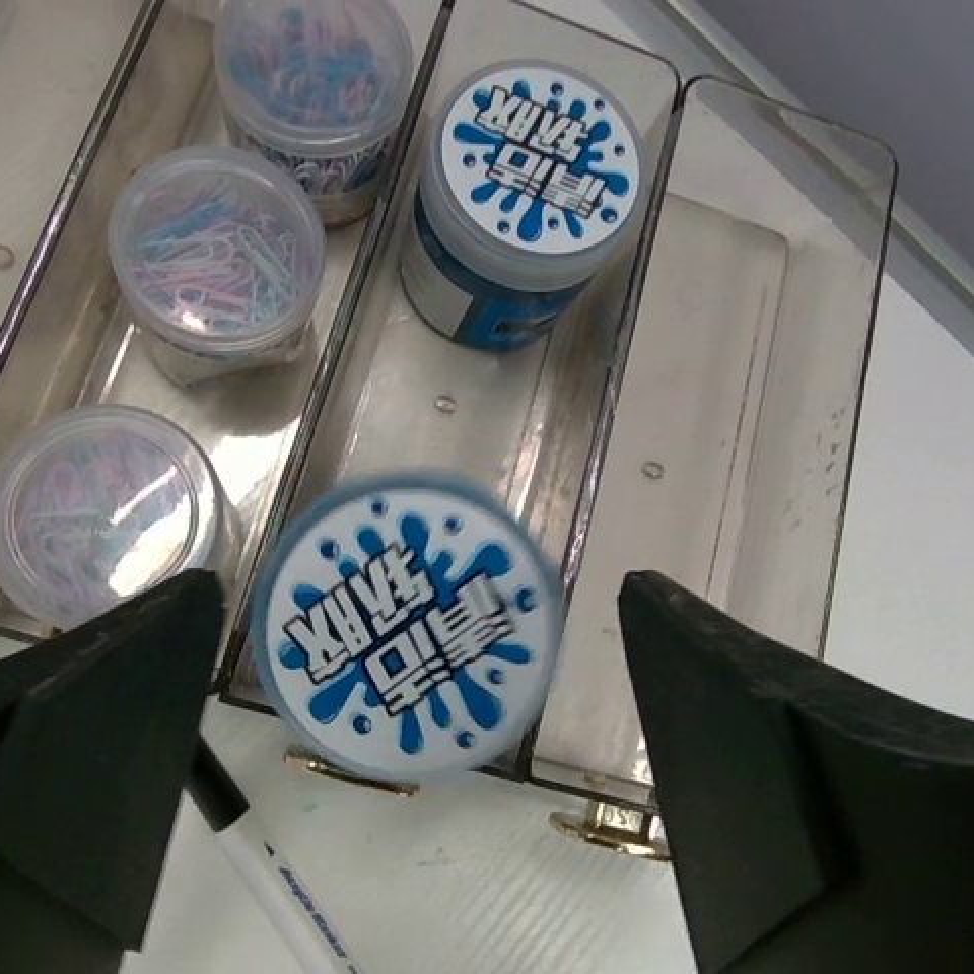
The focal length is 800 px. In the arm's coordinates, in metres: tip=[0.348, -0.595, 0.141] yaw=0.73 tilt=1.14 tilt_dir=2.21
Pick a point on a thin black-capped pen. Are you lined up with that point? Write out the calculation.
Thin black-capped pen: pixel (270, 883)
Going straight down, the gripper lands at: (364, 633)
Gap right in the picture ≈ -0.027 m
Gap up in the picture ≈ -0.077 m
Picture right, in the arm's axes = (cos(yaw), sin(yaw)) = (cos(0.73), sin(0.73)) = (0.745, 0.667)
Picture up, in the arm's axes = (-sin(yaw), cos(yaw)) = (-0.667, 0.745)
Move = gap right * picture right + gap up * picture up = -0.027 * (0.745, 0.667) + (-0.077) * (-0.667, 0.745) = (0.031, -0.075) m
Goal = tip + move = (0.348, -0.595) + (0.031, -0.075) = (0.379, -0.670) m
Length of the move = sqrt(0.031^2 + (-0.075)^2) = 0.081 m
Lined up (within 0.02 m)? 0.081 >= 0.02, so no
